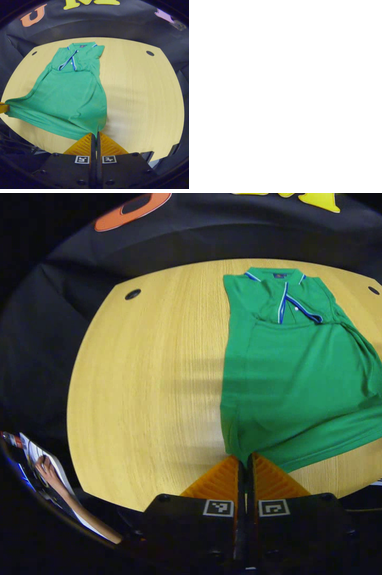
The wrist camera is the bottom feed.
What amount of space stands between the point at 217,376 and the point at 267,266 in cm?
36.0

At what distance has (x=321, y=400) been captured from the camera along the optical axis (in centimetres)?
17.1

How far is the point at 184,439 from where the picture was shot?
0.217 meters

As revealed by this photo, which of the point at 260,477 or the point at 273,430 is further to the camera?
the point at 273,430

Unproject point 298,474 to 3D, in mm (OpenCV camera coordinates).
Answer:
(123, 134, 152)

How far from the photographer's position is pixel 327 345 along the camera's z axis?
7.63 inches

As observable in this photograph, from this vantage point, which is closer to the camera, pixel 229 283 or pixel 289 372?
pixel 289 372

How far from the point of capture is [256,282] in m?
0.281

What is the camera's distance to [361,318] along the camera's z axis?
0.630ft

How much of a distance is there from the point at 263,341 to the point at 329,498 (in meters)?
0.237

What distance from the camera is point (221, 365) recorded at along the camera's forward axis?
23.6cm

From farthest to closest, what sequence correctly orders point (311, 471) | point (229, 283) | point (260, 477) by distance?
point (229, 283) > point (311, 471) > point (260, 477)

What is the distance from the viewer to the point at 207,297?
296 millimetres

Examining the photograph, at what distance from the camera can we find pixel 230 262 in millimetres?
332

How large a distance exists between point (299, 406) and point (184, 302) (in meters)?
0.296

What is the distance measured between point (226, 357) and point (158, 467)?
0.206 m

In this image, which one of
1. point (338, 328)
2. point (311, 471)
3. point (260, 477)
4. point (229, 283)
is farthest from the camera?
point (229, 283)

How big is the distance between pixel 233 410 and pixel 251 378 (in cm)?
5.5

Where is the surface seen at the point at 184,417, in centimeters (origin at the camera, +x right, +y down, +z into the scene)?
(-1.0, 5.0, 22.6)

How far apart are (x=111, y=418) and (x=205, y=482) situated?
220mm

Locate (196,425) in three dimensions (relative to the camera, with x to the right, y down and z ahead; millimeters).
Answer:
(5, 61, 218)

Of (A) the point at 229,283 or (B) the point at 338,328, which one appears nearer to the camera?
(B) the point at 338,328

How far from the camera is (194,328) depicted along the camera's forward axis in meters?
0.273
